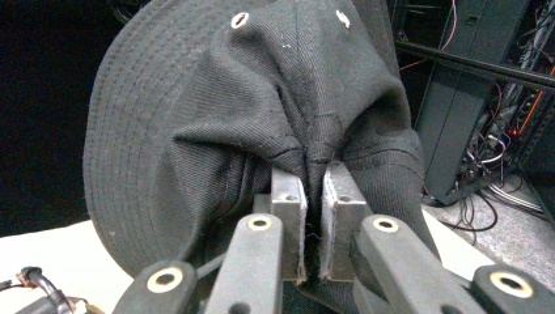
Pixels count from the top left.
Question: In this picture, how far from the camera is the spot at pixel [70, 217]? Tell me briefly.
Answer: It's 106 centimetres away.

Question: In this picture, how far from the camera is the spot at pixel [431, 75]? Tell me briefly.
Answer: It's 127 centimetres away.

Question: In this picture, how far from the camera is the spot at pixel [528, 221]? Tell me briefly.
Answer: It's 137 centimetres away.

